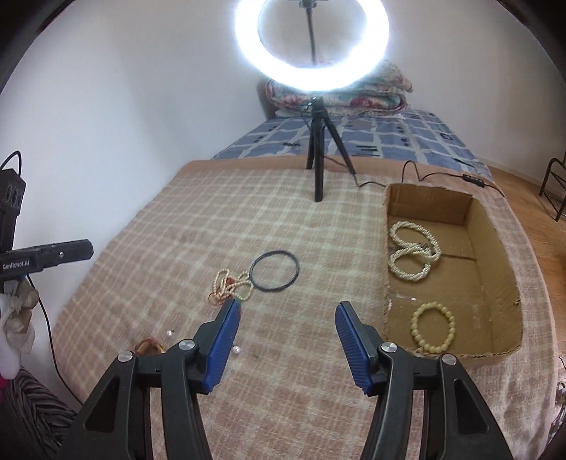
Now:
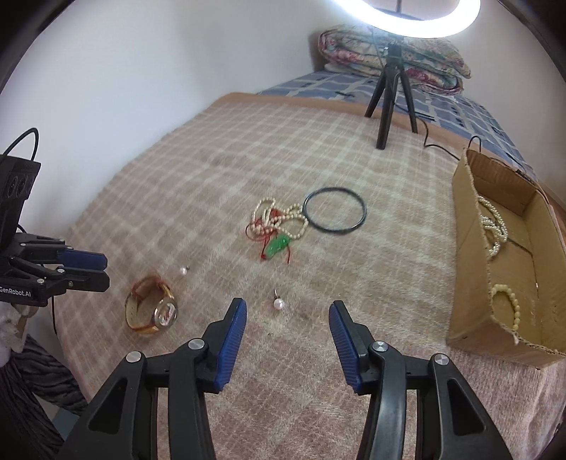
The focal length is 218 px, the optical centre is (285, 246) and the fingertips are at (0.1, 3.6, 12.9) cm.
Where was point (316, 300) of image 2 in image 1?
[262, 344]
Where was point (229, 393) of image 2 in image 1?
[211, 413]
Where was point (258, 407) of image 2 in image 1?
[231, 421]
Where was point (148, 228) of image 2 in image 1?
[138, 301]
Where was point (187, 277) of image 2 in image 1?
[173, 337]
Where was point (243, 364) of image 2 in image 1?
[218, 393]
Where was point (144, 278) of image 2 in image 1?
[142, 341]
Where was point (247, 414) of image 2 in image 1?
[225, 427]
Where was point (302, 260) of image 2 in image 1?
[250, 316]
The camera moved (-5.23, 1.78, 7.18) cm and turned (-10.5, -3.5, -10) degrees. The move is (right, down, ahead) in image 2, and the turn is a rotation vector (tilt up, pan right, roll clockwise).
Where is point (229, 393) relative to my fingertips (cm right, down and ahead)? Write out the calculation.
In image 1: (211, 413)
Lens distortion: too large to triangulate
Estimated depth: about 13.8 cm
Right of the camera: about -4.3 cm
Down from the camera: about 11.5 cm
From the fingertips = (right, down, depth) - fingertips = (-4.3, 11.5, 13.8) - (0.1, 3.6, 12.9) = (-4.4, 7.9, 0.9) cm
Between the fingers? no
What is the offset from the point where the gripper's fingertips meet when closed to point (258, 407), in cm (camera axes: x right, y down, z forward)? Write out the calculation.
In image 1: (231, 421)
Lens distortion: too large to triangulate
Estimated depth: about 13.0 cm
Right of the camera: about -2.0 cm
Down from the camera: about 12.1 cm
From the fingertips = (right, down, depth) - fingertips = (-2.0, 12.1, 13.0) - (0.1, 3.6, 12.9) = (-2.1, 8.5, 0.1) cm
Between the fingers? no
